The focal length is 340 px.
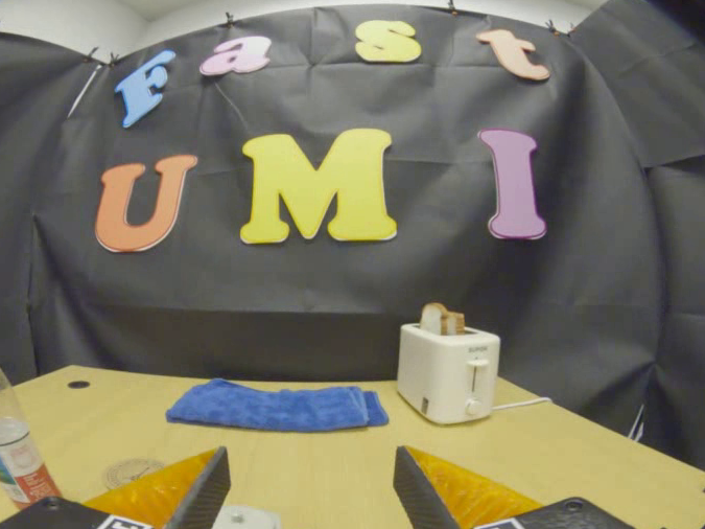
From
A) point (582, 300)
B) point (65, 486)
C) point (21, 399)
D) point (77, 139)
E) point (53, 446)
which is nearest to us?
point (65, 486)

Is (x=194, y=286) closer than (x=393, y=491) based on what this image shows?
No

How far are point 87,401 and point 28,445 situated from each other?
1.636 feet

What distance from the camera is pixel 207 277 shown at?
788 mm

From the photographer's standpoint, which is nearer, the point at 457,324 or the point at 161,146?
the point at 457,324

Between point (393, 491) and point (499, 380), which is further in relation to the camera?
point (499, 380)

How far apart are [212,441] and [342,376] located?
416mm

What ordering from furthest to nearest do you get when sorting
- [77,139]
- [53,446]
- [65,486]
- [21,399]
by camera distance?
[77,139], [21,399], [53,446], [65,486]

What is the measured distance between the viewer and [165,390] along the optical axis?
612 millimetres

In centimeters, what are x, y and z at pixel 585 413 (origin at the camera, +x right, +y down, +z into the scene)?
(63.5, 38.9, 67.1)

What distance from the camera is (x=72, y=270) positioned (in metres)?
0.761

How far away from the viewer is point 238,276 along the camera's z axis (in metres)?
0.787

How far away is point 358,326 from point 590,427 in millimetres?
555

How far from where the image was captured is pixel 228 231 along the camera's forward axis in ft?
2.650

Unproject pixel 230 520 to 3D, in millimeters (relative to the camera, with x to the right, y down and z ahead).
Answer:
(-82, 200, 166)

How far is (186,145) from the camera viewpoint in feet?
2.840

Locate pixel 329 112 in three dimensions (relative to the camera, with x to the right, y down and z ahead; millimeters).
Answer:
(-45, -462, 833)

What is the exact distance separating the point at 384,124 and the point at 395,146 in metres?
0.081

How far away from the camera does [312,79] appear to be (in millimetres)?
859

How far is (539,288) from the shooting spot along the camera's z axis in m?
0.746

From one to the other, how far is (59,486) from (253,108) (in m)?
1.024

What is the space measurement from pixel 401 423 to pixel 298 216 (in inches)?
21.80

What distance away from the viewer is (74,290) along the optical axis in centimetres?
76.5
